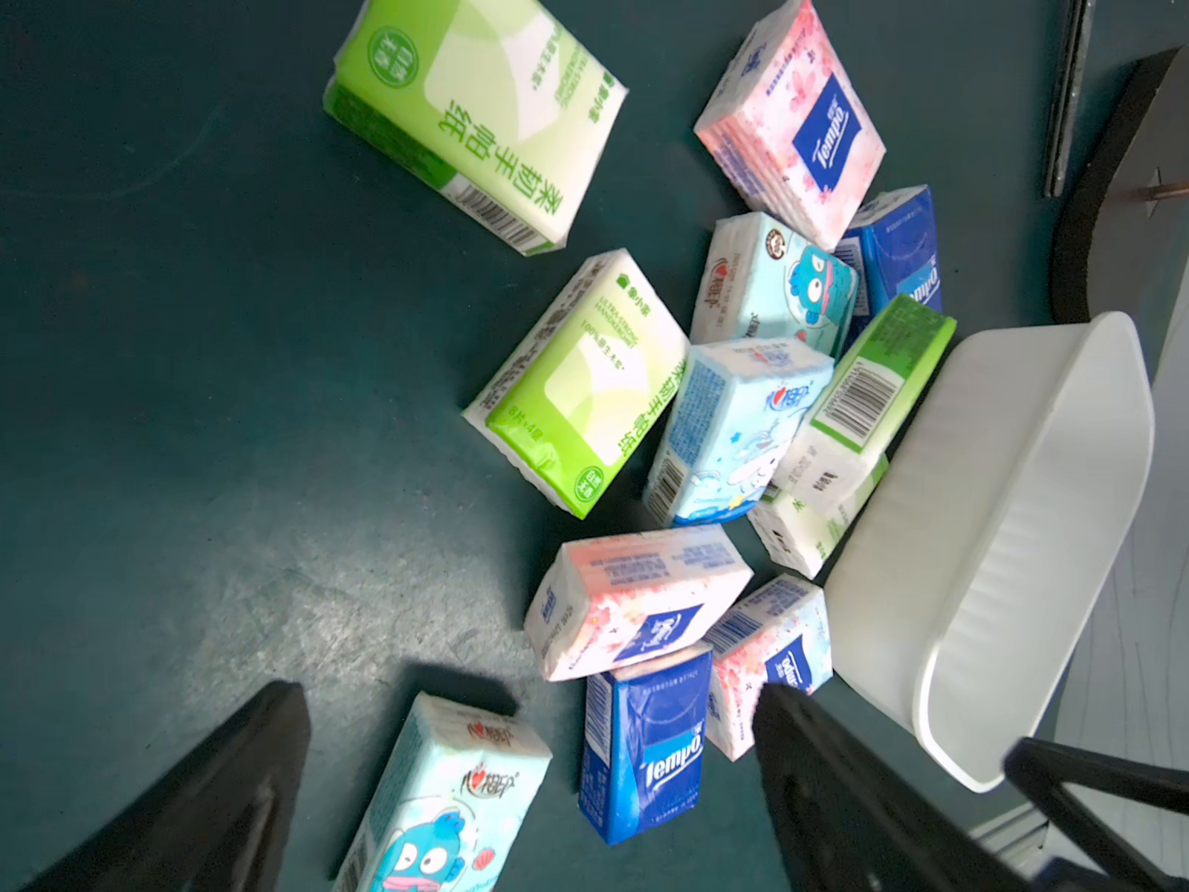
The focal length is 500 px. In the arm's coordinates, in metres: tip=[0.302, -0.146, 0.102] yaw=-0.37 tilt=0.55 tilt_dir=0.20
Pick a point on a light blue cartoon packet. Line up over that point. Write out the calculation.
Light blue cartoon packet: pixel (444, 797)
Where the gripper would land: (415, 546)
Offset right in the image ~ 0.000 m
Offset up in the image ~ -0.074 m
Image right, in the arm's axes = (cos(yaw), sin(yaw)) = (cos(-0.37), sin(-0.37)) = (0.932, -0.362)
Image up, in the arm's axes = (-sin(yaw), cos(yaw)) = (0.362, 0.932)
Move = offset right * image right + offset up * image up = 0.000 * (0.932, -0.362) + (-0.074) * (0.362, 0.932) = (-0.027, -0.069) m
Goal = tip + move = (0.302, -0.146) + (-0.027, -0.069) = (0.275, -0.215) m
Length of the move = sqrt((-0.027)**2 + (-0.069)**2) = 0.074 m
Lined up before moving (within 0.02 m)? 0.074 >= 0.02, so no
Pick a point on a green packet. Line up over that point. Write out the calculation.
Green packet: pixel (476, 115)
Where the gripper would land: (415, 546)
Offset right in the image ~ 0.014 m
Offset up in the image ~ 0.121 m
Image right, in the arm's axes = (cos(yaw), sin(yaw)) = (cos(-0.37), sin(-0.37)) = (0.932, -0.362)
Image up, in the arm's axes = (-sin(yaw), cos(yaw)) = (0.362, 0.932)
Move = offset right * image right + offset up * image up = 0.014 * (0.932, -0.362) + 0.121 * (0.362, 0.932) = (0.057, 0.108) m
Goal = tip + move = (0.302, -0.146) + (0.057, 0.108) = (0.359, -0.038) m
Length of the move = sqrt(0.057**2 + 0.108**2) = 0.122 m
Lined up before moving (within 0.02 m)? 0.122 >= 0.02, so no
